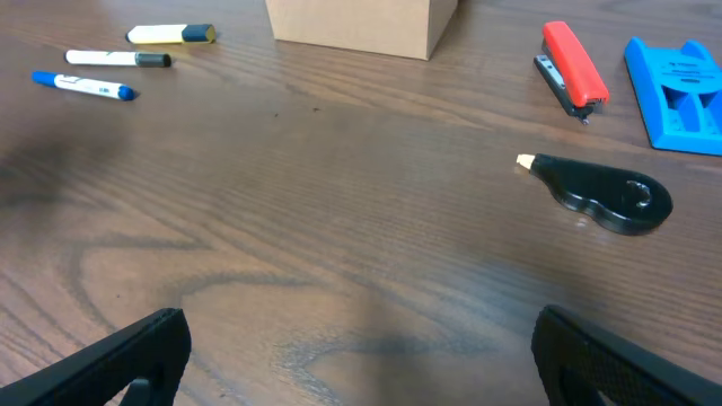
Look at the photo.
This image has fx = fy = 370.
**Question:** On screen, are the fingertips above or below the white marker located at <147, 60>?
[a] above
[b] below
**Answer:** b

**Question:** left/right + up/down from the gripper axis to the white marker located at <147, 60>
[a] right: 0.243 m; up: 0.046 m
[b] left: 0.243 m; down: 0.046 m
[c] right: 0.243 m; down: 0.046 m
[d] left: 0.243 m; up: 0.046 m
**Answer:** d

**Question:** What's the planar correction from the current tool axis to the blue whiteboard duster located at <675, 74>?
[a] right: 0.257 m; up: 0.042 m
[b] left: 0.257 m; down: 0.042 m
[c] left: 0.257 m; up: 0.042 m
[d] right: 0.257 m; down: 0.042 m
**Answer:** a

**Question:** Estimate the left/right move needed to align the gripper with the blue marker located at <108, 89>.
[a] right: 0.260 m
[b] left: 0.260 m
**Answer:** b

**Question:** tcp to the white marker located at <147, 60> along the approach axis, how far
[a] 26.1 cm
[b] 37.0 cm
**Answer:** b

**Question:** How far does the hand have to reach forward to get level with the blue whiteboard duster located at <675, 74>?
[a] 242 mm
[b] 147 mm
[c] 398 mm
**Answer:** a

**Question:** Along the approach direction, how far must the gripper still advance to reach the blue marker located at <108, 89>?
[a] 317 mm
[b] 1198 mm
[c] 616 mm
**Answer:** a

